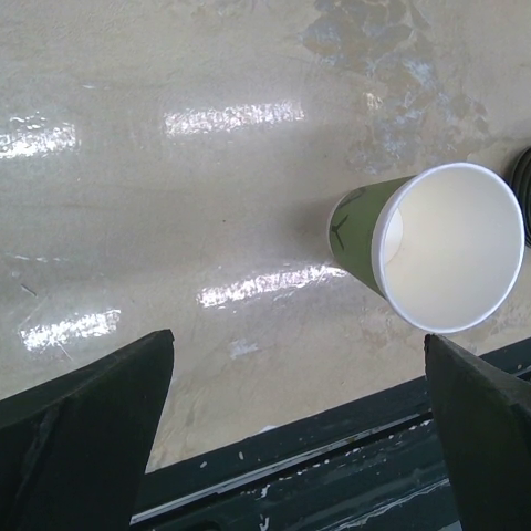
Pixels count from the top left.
For the next grasp on the cup at [433, 240], shift left or shift right?
=> Right.
Tell me the along-axis distance from the gripper's tips to the cup at [433, 240].
=> 12.7 cm.
